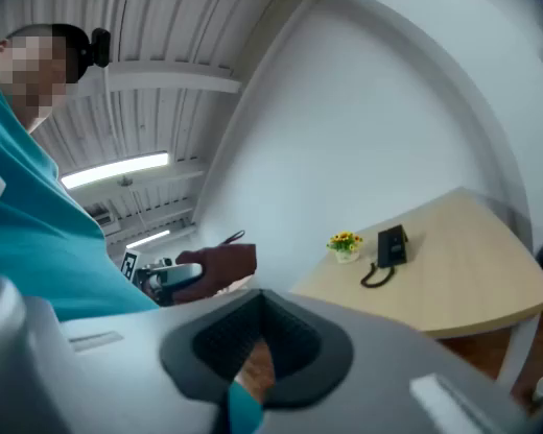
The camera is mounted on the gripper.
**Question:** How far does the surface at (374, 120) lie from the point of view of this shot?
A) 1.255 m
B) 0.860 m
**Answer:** B)

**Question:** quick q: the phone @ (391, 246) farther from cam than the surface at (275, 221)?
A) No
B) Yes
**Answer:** A)

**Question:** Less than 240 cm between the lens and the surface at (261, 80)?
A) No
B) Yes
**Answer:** B)

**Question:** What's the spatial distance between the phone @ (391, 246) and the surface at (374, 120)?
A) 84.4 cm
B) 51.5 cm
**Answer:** A)

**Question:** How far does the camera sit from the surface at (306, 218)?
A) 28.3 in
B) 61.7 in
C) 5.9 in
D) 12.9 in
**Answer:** B)

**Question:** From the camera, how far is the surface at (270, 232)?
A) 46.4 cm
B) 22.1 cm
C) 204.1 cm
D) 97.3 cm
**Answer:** C)

